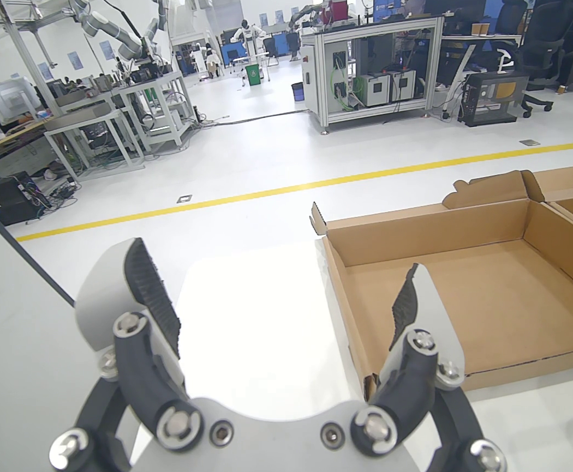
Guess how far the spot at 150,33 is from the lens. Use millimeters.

~3463 mm

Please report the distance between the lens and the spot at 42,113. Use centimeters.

~308 cm

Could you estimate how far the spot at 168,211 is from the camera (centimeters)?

~216 cm

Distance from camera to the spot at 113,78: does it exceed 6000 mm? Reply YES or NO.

NO

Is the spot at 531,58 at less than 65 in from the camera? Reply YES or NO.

NO

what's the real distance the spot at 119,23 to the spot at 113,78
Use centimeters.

~64 cm

